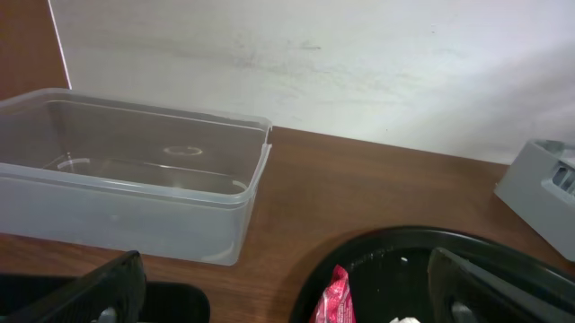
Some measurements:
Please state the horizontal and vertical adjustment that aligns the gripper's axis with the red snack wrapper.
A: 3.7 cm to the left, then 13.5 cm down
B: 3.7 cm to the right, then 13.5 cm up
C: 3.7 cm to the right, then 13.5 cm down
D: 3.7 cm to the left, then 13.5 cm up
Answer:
C
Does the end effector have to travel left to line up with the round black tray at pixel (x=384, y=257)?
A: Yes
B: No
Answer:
B
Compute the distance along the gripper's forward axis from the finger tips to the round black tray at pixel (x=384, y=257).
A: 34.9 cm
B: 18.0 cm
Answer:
B
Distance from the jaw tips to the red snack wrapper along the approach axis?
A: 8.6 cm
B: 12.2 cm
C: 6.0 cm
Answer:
A
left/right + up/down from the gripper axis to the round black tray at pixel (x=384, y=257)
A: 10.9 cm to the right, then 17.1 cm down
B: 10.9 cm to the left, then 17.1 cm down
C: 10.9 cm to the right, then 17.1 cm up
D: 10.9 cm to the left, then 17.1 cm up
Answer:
A
